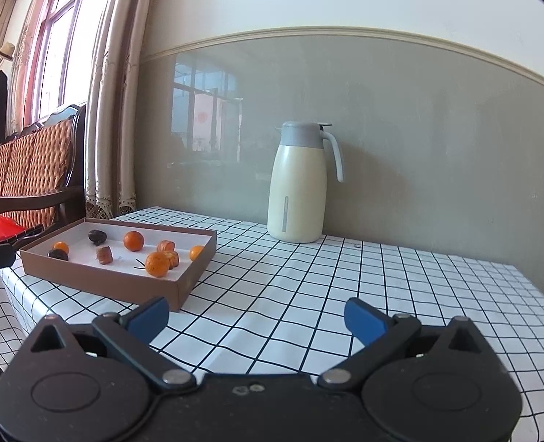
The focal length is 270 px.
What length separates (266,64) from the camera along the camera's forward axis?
2.237 ft

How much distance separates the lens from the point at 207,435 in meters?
0.037

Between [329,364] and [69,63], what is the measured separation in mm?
1965

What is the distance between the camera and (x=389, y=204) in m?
0.654

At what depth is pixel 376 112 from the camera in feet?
2.030

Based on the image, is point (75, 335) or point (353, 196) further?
point (353, 196)

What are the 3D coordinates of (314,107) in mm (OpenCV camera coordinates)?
(114, -300, 668)

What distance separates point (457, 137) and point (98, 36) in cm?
122.9

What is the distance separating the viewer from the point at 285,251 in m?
0.572

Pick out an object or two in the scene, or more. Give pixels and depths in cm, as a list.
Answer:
- cream thermos jug [296,184]: 59.1 cm

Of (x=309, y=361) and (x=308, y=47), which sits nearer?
(x=309, y=361)

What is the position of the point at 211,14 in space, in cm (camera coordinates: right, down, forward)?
(-19.2, -70.3, 70.2)

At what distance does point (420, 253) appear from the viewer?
604 millimetres

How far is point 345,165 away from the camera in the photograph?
673 mm

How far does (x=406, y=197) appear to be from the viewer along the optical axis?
635mm

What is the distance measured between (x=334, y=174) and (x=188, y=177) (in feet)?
1.492

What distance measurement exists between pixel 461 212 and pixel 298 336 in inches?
22.48

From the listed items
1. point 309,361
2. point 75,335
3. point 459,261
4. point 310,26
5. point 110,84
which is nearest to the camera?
point 75,335
